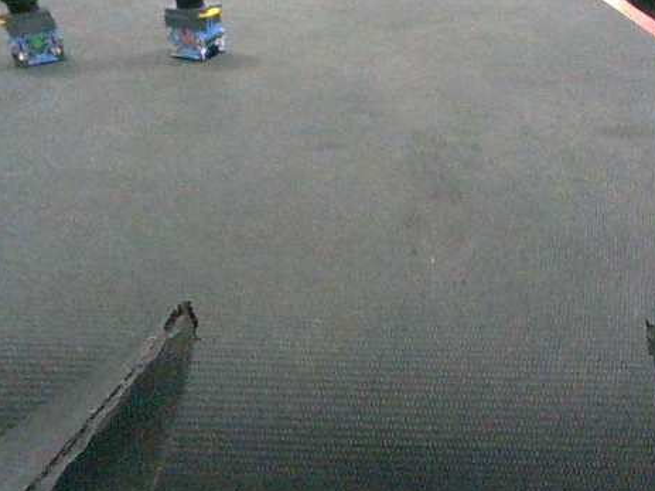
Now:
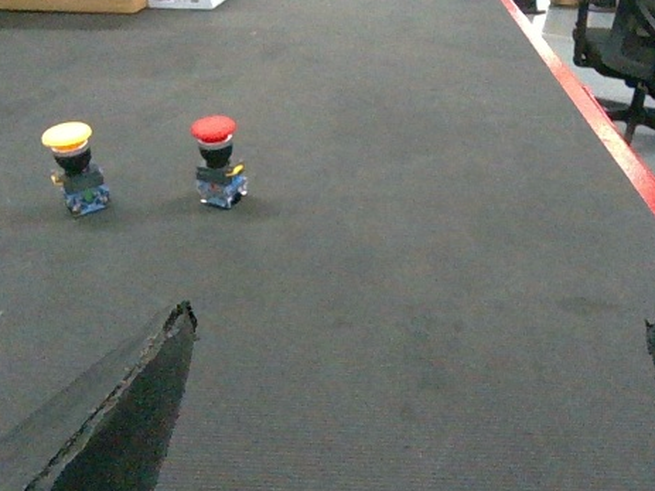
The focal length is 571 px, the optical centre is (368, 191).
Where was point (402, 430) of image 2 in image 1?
[408, 233]
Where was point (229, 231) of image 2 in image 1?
[201, 77]
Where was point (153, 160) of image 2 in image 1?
[120, 29]
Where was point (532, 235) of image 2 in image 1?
[558, 82]
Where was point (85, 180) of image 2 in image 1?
[33, 21]
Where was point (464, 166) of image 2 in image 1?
[475, 36]
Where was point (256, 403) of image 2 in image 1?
[220, 209]
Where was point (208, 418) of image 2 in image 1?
[156, 222]
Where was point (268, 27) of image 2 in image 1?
out of view
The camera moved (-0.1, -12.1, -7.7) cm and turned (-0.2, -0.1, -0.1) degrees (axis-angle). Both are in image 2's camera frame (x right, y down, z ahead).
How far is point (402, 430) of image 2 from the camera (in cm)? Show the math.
In image 1: (408, 233)
Lens distortion: small
Corrected for the turn = (408, 233) rotated by (0.2, 0.1, 0.1) degrees = (409, 231)
Shift in y = 231 - 430 = -199 px
Pixels from centre = 231 - 191 = 40 px
Depth = (focal length * move down - pixels from centre * move ahead) / shift = (571 * (-12.1) - 40 * (-7.7)) / (-199) = (-6909.1 - (-308)) / (-199) = -6601.1 / (-199) = 33.2 cm
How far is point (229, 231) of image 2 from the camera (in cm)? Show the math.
In image 1: (201, 77)
Lens distortion: small
Corrected for the turn = (201, 77) rotated by (0.2, 0.1, 0.1) degrees = (202, 75)
Shift in y = 75 - 231 = -156 px
Pixels from centre = 75 - 191 = -116 px
Depth = (focal length * move down - pixels from centre * move ahead) / shift = (571 * (-12.1) - (-116) * (-7.7)) / (-156) = (-6909.1 - 893.2) / (-156) = -7802.3 / (-156) = 50.0 cm
